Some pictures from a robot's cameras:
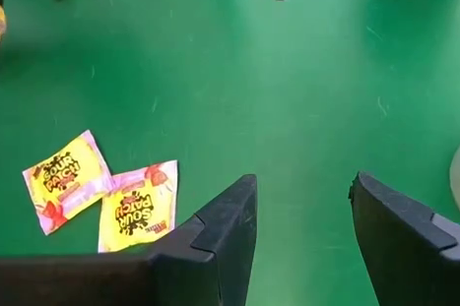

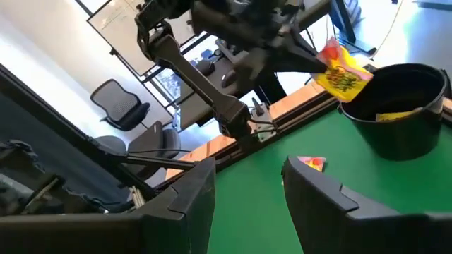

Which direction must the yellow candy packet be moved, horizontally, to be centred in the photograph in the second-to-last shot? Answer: right
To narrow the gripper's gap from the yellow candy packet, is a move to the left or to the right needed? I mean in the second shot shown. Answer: right
